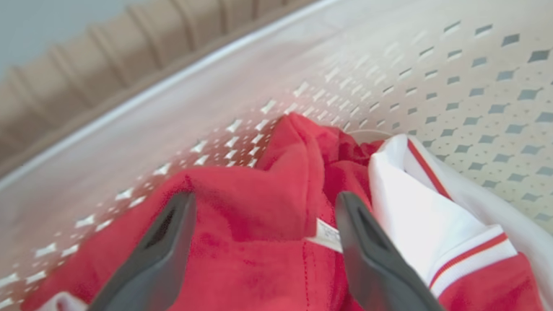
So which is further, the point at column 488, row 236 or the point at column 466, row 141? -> the point at column 466, row 141
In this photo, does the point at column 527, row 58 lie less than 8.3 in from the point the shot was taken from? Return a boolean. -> true
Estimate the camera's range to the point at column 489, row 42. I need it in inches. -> 4.9 in
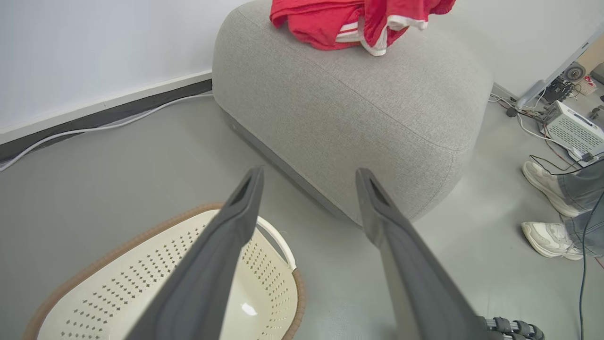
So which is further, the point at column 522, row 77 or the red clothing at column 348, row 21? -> the point at column 522, row 77
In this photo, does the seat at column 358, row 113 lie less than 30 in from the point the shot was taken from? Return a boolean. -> true
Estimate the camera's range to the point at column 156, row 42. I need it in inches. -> 19.2 in
